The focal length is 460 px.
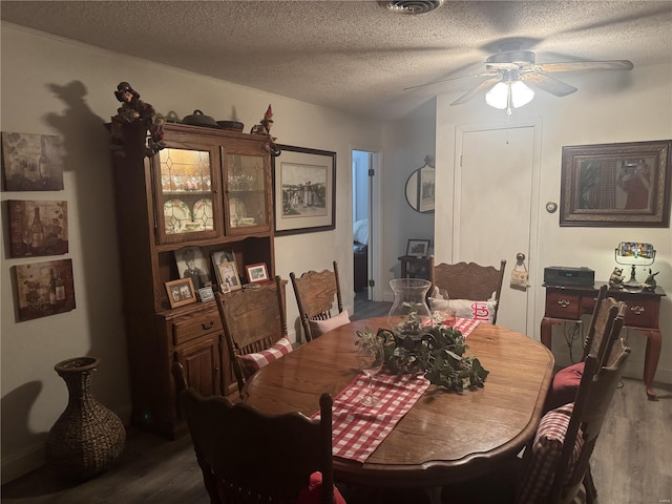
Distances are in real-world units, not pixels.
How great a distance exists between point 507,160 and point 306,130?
1.84 metres

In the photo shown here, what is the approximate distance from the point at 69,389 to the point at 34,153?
123 cm

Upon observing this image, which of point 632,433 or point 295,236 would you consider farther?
point 295,236

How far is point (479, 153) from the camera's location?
13.0ft

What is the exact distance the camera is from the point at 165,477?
94.6 inches

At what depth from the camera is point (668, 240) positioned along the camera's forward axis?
3373mm

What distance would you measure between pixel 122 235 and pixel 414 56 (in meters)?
2.11

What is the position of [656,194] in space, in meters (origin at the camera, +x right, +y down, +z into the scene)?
(2.32, -0.41, 3.36)

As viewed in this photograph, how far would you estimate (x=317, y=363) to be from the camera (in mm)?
1984

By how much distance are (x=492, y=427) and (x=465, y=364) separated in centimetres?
38

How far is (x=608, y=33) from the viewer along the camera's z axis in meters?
2.52

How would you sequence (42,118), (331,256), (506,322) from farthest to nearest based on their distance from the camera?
(331,256), (506,322), (42,118)

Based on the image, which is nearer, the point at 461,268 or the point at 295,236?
the point at 461,268

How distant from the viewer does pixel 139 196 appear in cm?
266

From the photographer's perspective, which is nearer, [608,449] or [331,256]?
[608,449]

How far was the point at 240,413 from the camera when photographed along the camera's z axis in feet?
3.39

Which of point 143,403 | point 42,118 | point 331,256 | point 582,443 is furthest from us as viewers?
point 331,256

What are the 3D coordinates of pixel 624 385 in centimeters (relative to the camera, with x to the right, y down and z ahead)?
(213, 99, 344)

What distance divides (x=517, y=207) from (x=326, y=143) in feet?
6.41

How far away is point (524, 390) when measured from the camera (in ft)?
5.56

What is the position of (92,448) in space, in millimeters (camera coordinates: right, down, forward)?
(-1233, 999, 2354)

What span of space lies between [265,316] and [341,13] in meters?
1.50

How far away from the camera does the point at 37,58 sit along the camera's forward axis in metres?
2.40
